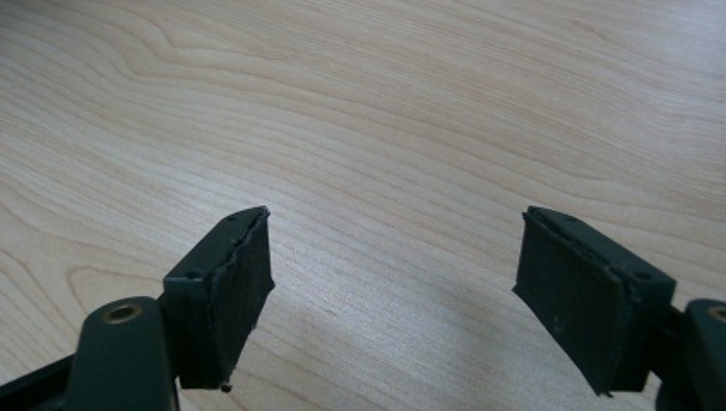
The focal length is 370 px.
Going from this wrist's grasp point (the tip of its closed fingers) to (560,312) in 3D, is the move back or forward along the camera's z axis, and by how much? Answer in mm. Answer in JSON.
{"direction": "back", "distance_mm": 31}

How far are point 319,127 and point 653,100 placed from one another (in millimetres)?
153

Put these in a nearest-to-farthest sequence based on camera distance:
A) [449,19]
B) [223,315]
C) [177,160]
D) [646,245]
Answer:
1. [223,315]
2. [646,245]
3. [177,160]
4. [449,19]

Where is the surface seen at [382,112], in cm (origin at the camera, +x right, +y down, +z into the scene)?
(0.9, -4.3, 17.2)

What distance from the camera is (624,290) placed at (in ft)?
0.211

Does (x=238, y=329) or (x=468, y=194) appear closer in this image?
(x=238, y=329)

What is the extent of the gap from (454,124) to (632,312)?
0.116 m

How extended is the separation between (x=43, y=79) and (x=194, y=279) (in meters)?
0.203

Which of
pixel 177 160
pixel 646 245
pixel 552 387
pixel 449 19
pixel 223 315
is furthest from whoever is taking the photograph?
pixel 449 19

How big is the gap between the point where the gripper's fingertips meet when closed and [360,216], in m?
0.035

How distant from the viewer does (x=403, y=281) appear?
13.3cm

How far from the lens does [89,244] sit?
0.145 m

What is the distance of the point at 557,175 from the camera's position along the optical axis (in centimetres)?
15.1

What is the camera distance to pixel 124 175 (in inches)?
6.31

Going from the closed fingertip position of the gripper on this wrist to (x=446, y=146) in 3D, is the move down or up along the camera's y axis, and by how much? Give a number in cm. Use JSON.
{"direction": "up", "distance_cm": 3.2}

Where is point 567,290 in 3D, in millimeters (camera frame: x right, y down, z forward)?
(44, 18, 79)

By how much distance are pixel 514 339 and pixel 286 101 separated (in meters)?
0.139

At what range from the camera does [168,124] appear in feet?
0.570

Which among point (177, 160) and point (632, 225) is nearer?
point (632, 225)

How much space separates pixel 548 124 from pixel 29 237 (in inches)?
8.73

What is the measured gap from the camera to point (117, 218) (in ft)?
0.492

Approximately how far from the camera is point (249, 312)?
3.32 inches

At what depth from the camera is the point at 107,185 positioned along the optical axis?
0.518 feet

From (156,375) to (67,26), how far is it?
25.0 centimetres

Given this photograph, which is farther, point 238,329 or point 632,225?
point 632,225

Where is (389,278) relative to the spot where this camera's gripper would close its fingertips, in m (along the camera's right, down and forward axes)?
(0.001, 0.020, 0.021)

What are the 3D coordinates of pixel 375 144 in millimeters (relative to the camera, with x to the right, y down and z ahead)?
(6, -26, 163)
